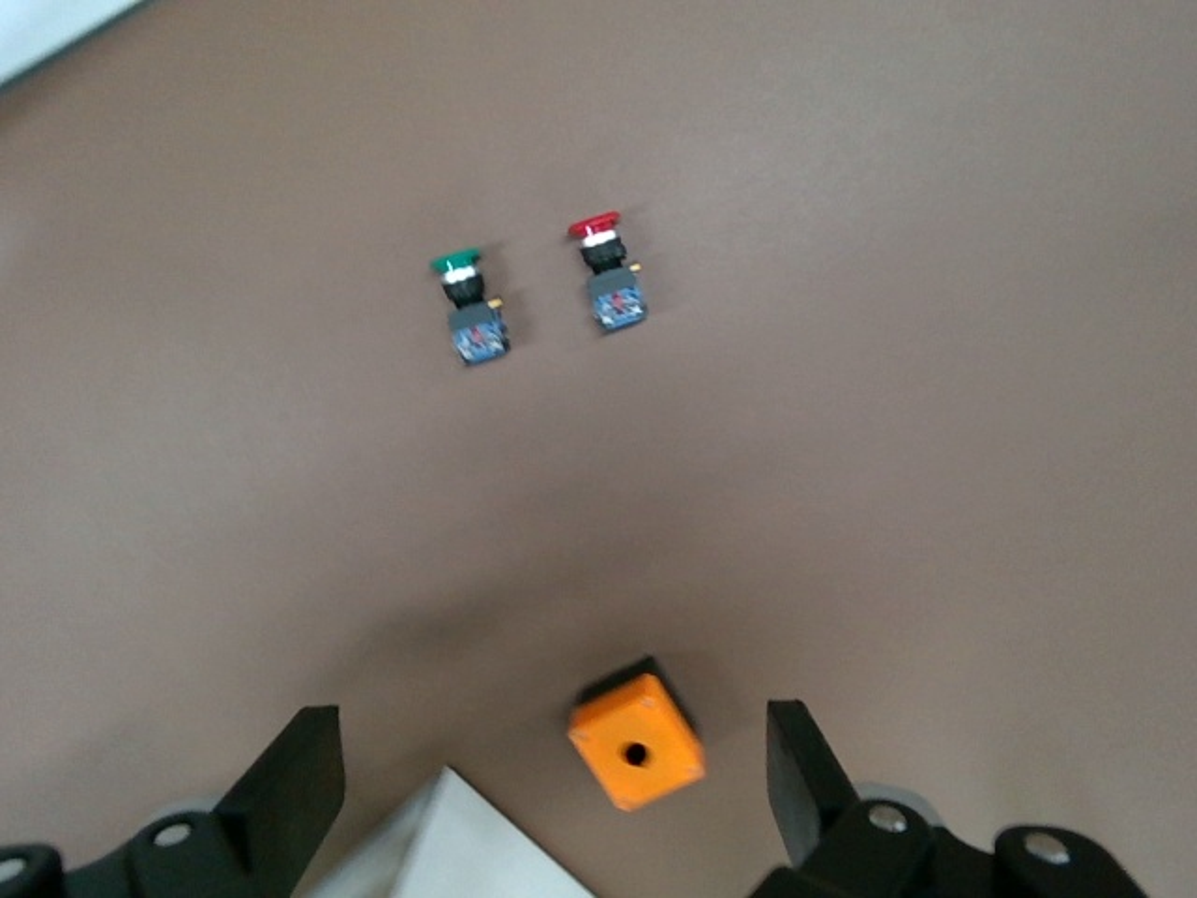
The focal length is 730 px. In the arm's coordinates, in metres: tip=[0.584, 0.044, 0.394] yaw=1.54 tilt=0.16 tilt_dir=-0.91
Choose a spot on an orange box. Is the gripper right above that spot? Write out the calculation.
Orange box: pixel (633, 734)
Going straight down, the gripper lands at: (647, 417)
Gap right in the image: about -0.008 m
Gap up in the image: about -0.235 m
Image right, in the arm's axes = (cos(yaw), sin(yaw)) = (cos(1.54), sin(1.54)) = (0.031, 1.000)
Image up, in the arm's axes = (-sin(yaw), cos(yaw)) = (-1.000, 0.031)
Move = gap right * image right + gap up * image up = -0.008 * (0.031, 1.000) + (-0.235) * (-1.000, 0.031) = (0.235, -0.015) m
New position = tip + move = (0.584, 0.044) + (0.235, -0.015) = (0.819, 0.029) m
Distance to move = sqrt(0.235^2 + (-0.015)^2) = 0.235 m
Lined up (within 0.02 m)? 0.235 >= 0.02, so no
